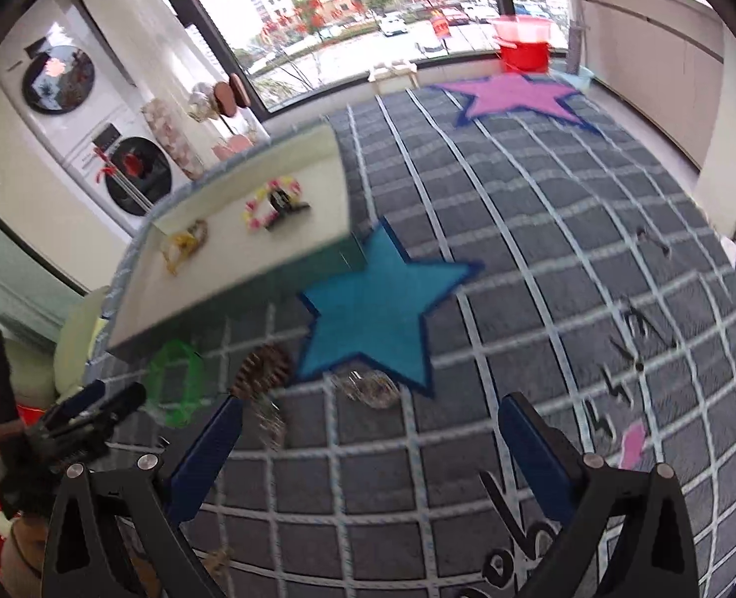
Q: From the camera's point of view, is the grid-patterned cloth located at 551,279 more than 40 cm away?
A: Nope.
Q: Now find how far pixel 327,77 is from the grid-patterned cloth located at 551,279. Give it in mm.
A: About 2057 mm.
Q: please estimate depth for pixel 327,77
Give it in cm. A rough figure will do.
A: About 159 cm.
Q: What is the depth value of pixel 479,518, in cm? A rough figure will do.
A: About 11 cm.
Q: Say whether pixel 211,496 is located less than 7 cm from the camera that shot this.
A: Nope.
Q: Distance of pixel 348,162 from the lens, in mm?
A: About 289 mm.
